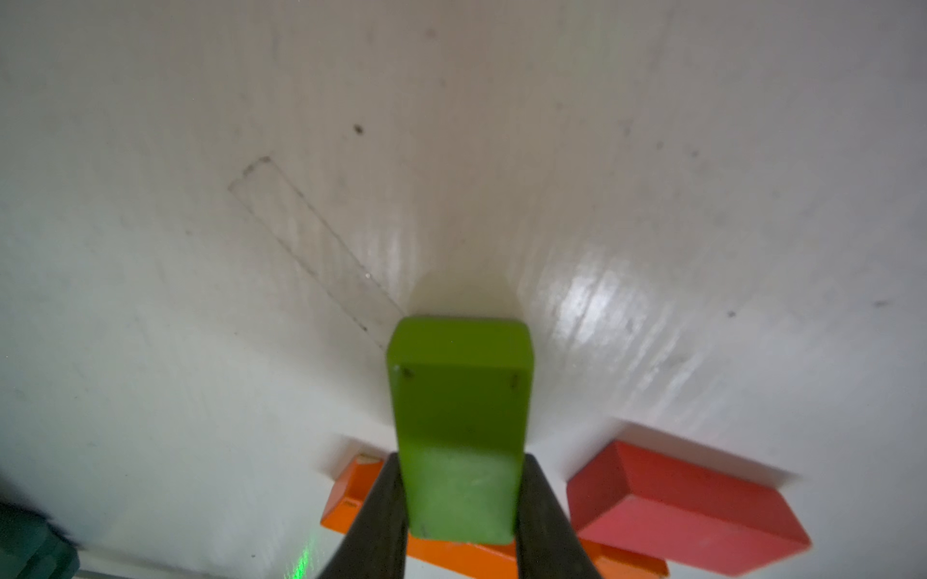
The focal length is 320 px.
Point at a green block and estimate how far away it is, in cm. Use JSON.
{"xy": [458, 365], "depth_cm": 6.4}
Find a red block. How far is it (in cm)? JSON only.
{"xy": [654, 505], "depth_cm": 8.7}
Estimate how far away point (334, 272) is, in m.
0.072
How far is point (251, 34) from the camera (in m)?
0.049
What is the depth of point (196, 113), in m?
0.056
